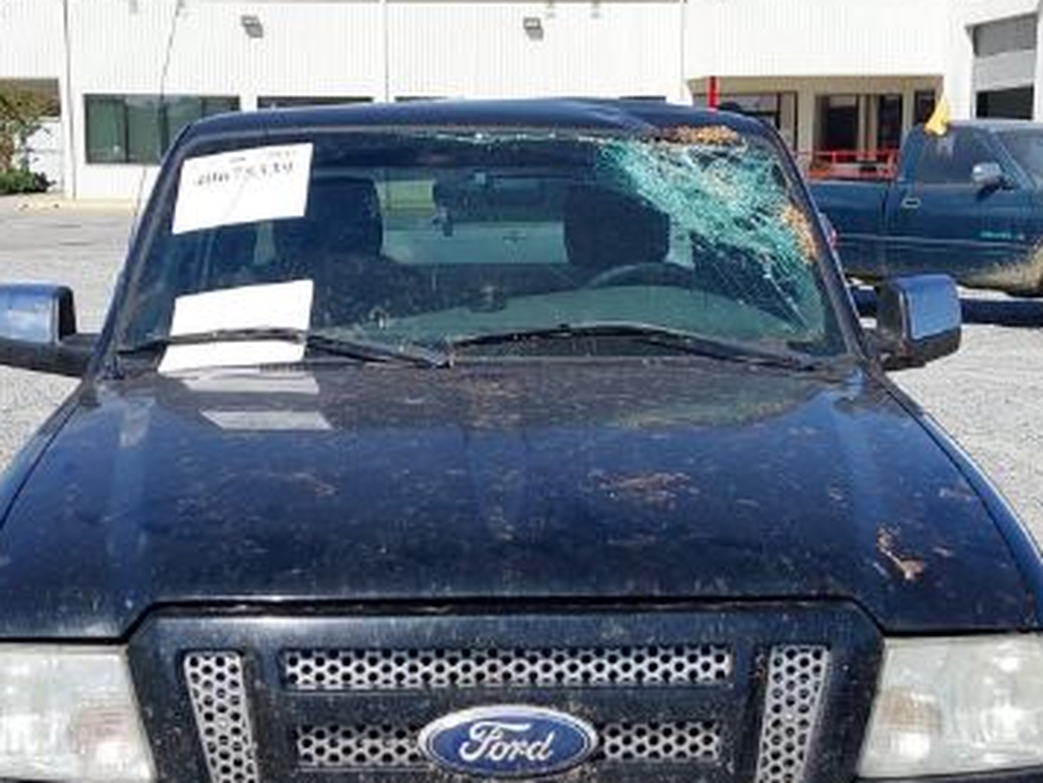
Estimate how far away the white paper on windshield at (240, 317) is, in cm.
387.5
